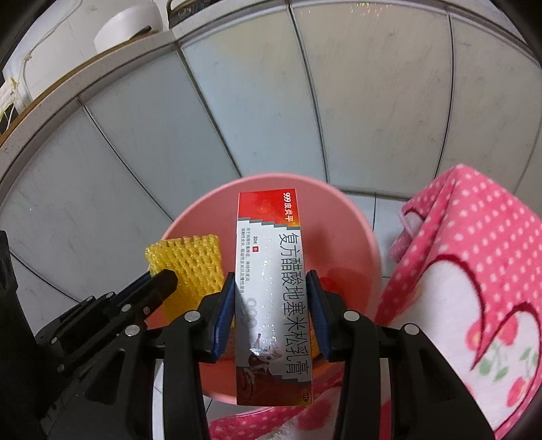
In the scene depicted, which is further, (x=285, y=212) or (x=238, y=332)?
(x=285, y=212)

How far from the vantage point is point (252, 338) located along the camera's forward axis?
0.299 ft

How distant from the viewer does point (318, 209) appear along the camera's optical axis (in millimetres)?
214

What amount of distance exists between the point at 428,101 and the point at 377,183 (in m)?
0.359

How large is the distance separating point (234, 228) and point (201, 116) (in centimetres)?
56.8

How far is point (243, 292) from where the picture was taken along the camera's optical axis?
10.3 centimetres

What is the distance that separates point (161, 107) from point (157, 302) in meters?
0.596

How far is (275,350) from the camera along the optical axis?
87 mm

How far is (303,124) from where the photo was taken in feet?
1.948

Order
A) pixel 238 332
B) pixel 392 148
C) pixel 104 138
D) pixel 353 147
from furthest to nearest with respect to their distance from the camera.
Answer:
pixel 353 147
pixel 392 148
pixel 104 138
pixel 238 332

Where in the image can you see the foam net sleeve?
(192, 264)

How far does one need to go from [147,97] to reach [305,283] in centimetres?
62.2

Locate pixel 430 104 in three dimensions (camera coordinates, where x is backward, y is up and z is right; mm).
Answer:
(-360, 314, 417)

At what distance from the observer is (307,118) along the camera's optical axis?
22.50 inches

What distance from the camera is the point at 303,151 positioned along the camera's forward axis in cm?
68.7

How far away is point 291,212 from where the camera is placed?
124 mm

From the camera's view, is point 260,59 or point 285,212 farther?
point 260,59

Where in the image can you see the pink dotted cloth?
[467,270]

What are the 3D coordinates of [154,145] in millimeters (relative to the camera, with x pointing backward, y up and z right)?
(-498, 224, -333)

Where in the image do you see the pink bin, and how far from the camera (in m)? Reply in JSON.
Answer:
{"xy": [356, 244], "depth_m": 0.175}
